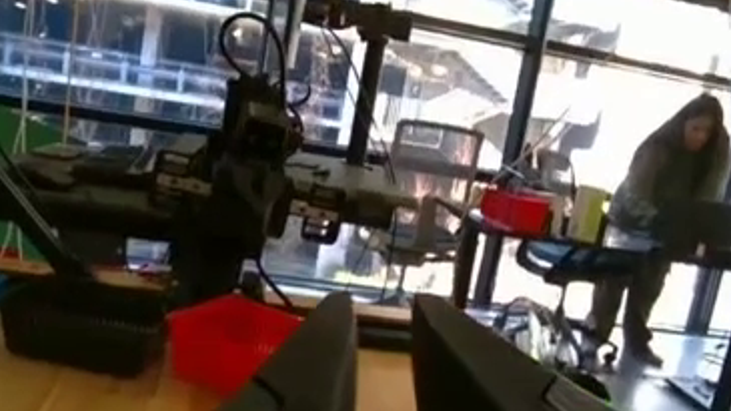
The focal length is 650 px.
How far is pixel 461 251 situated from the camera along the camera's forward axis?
288.3 cm

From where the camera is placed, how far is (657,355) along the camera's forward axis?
376.9 centimetres

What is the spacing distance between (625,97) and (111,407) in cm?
398.7

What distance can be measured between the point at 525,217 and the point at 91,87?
230.7cm

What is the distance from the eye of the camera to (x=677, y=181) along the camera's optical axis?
3020mm

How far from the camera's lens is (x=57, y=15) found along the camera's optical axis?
127.73 inches

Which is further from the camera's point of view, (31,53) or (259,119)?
(31,53)

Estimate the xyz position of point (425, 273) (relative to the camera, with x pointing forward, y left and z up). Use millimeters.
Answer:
(3486, -314, -363)

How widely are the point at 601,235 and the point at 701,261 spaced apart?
0.45 meters

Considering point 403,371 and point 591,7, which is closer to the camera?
point 403,371

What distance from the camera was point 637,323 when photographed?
3684 mm

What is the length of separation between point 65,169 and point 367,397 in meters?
0.75

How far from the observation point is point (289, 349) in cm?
8.2

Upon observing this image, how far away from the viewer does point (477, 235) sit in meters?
2.86

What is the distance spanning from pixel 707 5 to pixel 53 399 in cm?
439.6

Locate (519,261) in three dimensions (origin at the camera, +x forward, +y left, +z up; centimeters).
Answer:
(356.3, -82.8, -30.3)

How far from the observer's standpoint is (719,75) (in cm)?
409.8

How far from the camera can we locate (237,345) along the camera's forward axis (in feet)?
1.93

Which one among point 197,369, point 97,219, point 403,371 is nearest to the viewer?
point 197,369

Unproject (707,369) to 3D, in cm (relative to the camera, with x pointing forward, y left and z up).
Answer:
(364.9, -187.5, -90.3)

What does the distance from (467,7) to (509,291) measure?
1.64 m

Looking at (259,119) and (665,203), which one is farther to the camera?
(665,203)

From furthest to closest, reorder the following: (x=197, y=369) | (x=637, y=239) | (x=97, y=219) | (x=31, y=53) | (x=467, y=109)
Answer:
1. (x=467, y=109)
2. (x=31, y=53)
3. (x=637, y=239)
4. (x=97, y=219)
5. (x=197, y=369)
